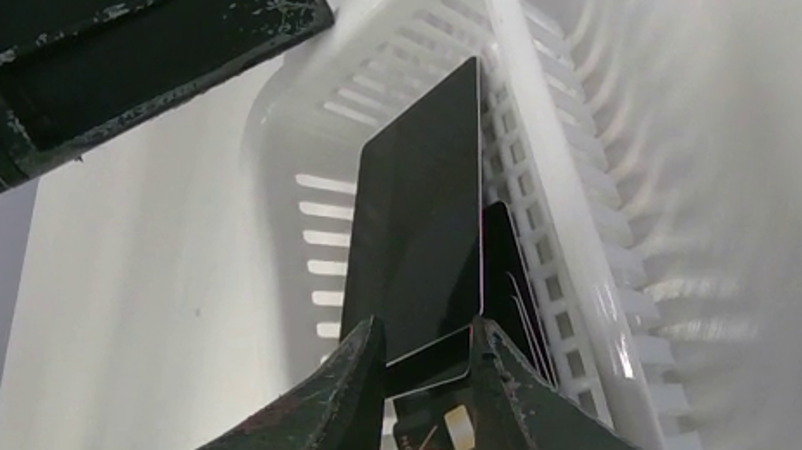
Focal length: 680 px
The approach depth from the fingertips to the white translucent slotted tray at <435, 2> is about 7.3 centimeters.
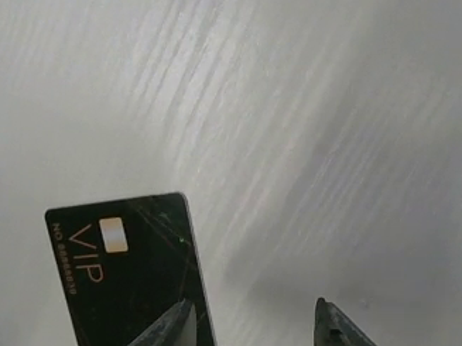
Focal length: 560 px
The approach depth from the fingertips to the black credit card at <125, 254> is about 2.7 centimeters.
